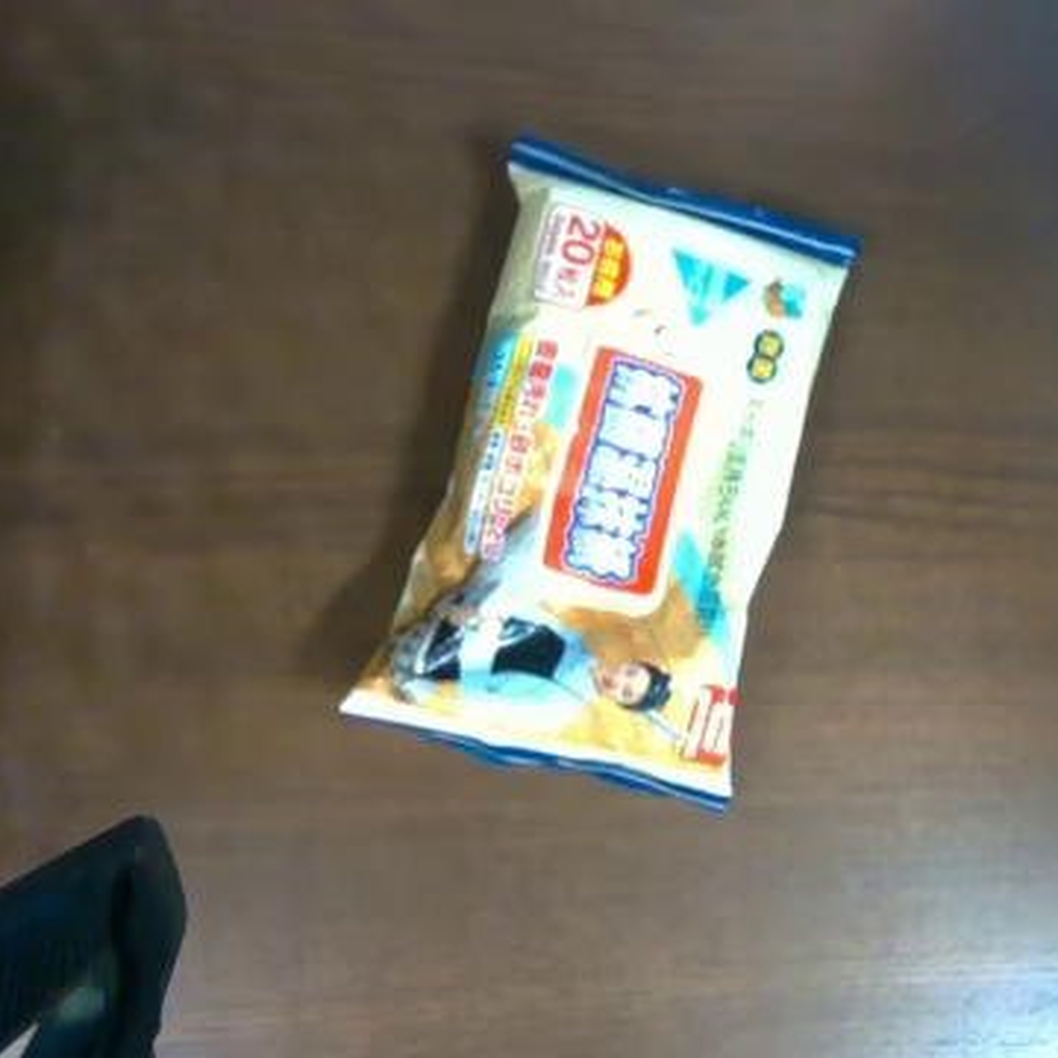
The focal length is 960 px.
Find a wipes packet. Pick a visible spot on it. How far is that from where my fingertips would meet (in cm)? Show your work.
Where the fingertips would meet: pixel (644, 869), depth ≈ 9.5 cm
Wipes packet: pixel (606, 515), depth ≈ 33.4 cm
Forward = object depth - fingertip depth = 33.4 - 9.5 = 23.9 cm
Right of the fingertips ≈ -1.6 cm
Down from the fingertips ≈ -3.9 cm
Total distance = √(forward² + right² + down²) = √(23.9² + (-1.6)² + (-3.9)²) = 24.3 cm
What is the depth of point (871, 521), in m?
0.383
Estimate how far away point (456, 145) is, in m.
0.382
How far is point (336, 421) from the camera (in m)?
0.360
